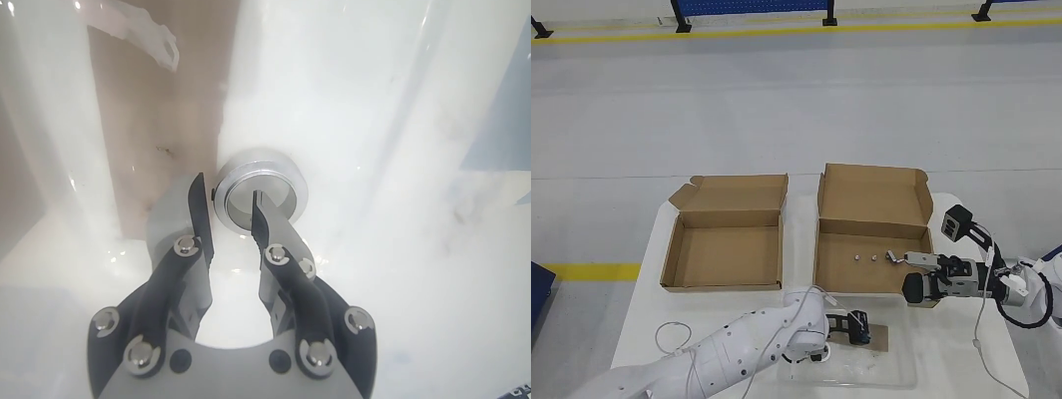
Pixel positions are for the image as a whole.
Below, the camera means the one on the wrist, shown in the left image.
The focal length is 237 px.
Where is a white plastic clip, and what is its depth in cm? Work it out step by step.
Location: (135, 32)
Edges: (112, 36), (130, 5)
Size in pixels = √((130 - 112)² + (36 - 5)²) = 36 px
Physical size ≈ 1.4 cm
Distance = focal length × physical size / size in pixels = 237 × 1.4 / 36 = 9.2 cm
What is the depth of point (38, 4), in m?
0.088
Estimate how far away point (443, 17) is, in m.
0.090
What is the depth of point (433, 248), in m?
0.170
